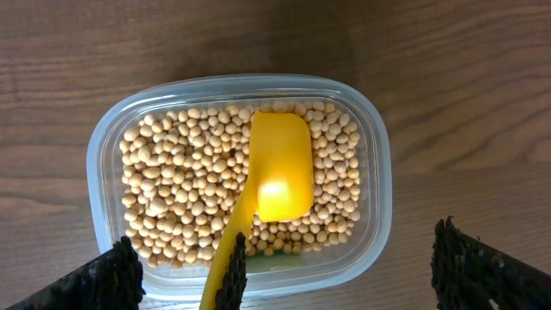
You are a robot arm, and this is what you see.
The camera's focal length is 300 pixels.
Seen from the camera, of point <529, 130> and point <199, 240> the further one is point <529, 130>.
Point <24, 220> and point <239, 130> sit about 19 centimetres from each other.
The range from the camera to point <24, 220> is 22 centimetres.
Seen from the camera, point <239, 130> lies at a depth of 16 centimetres.
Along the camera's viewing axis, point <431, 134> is 23 centimetres out.
